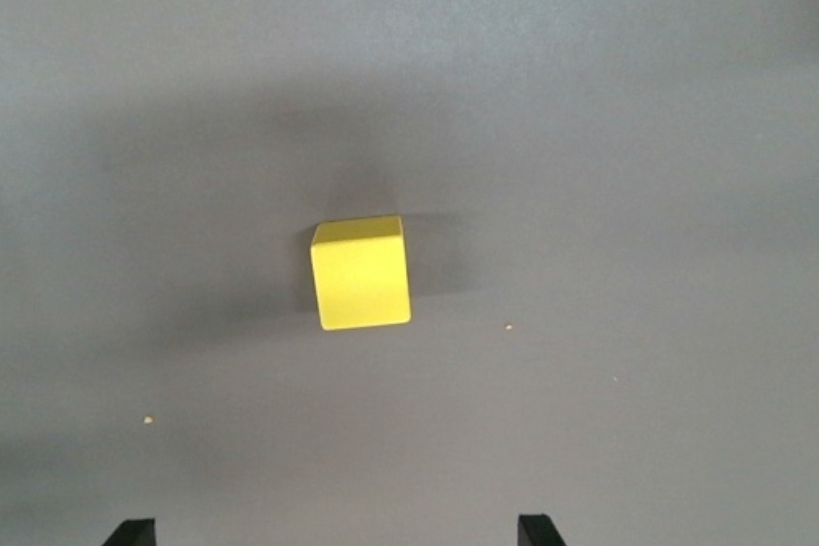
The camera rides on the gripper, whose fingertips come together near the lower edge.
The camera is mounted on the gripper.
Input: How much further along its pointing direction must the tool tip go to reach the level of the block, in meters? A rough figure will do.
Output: Approx. 0.17 m.
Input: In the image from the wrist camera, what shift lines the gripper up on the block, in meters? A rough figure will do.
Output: Translate 0.00 m to the right and 0.06 m up.
